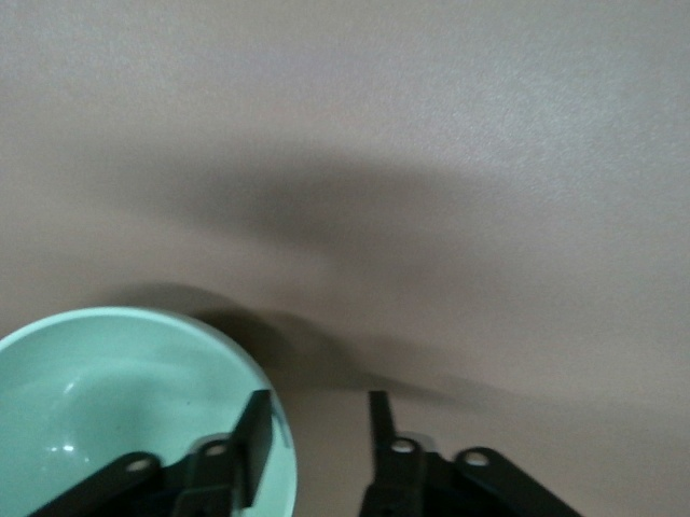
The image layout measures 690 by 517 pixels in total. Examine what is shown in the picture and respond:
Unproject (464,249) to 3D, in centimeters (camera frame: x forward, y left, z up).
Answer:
(17.1, -4.8, 0.4)

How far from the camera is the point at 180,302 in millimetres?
199

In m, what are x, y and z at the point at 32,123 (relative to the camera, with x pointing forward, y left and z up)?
(0.192, 0.146, 0.064)

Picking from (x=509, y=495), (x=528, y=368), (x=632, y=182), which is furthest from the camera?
(x=528, y=368)

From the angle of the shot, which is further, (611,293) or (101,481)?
(611,293)

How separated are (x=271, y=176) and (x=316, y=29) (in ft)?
0.197

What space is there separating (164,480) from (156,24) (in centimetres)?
17.1

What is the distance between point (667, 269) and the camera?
15.9 centimetres

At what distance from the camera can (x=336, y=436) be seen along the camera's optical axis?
20.1 centimetres

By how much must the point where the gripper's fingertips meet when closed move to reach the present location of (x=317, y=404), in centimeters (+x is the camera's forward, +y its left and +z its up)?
(3.5, 0.4, -0.9)

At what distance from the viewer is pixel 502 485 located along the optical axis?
0.098 meters

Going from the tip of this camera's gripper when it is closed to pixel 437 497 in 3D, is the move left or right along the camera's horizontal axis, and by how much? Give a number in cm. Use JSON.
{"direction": "right", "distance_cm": 3.3}

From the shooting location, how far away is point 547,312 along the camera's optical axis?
0.561 feet

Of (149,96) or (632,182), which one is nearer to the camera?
(632,182)

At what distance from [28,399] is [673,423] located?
269mm

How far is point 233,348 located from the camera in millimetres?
158

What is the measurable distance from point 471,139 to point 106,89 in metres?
0.158

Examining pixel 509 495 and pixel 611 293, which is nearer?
pixel 509 495

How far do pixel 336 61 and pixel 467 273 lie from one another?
0.326 feet

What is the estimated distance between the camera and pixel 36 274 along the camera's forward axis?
0.211 meters

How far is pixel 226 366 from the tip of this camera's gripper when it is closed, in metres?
0.049

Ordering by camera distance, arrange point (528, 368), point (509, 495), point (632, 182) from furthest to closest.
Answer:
point (528, 368), point (632, 182), point (509, 495)

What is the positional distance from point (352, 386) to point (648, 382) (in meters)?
0.125

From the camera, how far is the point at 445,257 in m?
0.173

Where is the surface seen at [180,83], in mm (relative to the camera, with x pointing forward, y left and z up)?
(175, 71, 75)

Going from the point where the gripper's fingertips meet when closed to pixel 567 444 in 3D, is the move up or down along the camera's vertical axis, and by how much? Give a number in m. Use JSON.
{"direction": "down", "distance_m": 0.022}

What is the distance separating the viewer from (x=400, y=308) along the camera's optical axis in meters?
0.181
